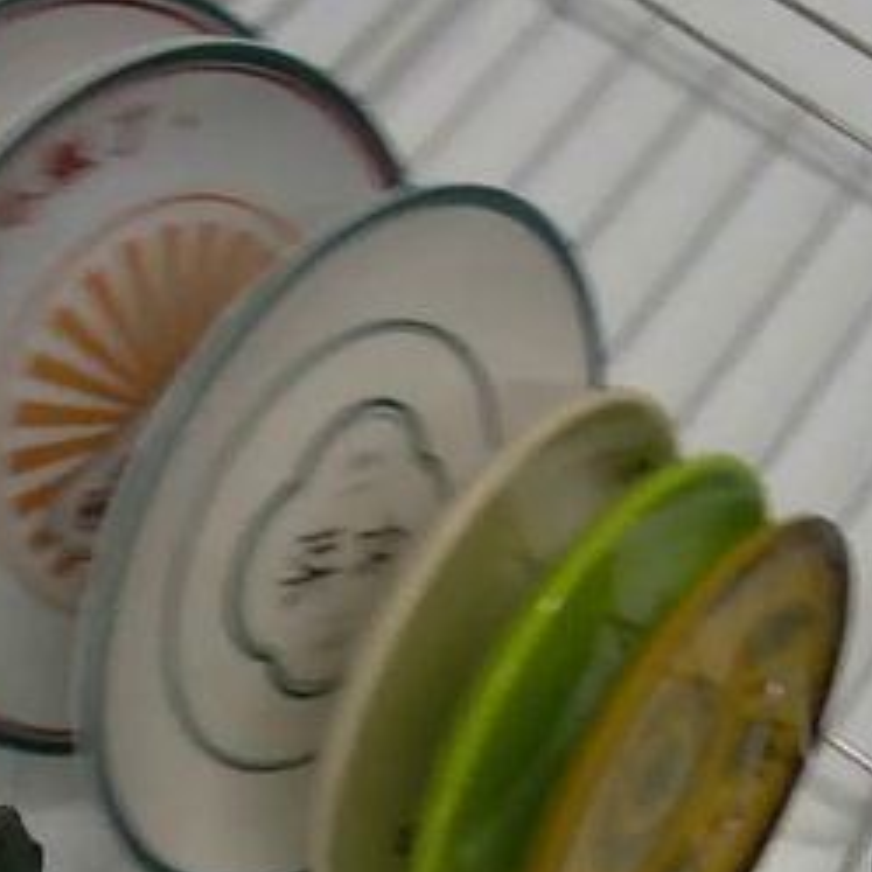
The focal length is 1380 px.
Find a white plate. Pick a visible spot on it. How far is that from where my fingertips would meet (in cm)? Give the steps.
Where the fingertips would meet: at (453, 835), depth ≈ 14.9 cm
White plate: at (428, 327), depth ≈ 30.8 cm
Ahead = object depth − fingertip depth = 30.8 − 14.9 = 15.9 cm
Right of the fingertips ≈ -0.8 cm
Down from the fingertips ≈ -8.8 cm
Straight-line distance = √(ahead² + right² + down²) = √(15.9² + (-0.8)² + (-8.8)²) = 18.2 cm
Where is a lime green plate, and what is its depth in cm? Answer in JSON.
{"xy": [569, 646], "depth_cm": 27.9}
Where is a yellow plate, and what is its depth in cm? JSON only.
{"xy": [677, 786], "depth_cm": 32.9}
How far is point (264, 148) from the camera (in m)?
0.312
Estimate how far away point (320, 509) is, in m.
0.306
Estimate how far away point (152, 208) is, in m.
0.300
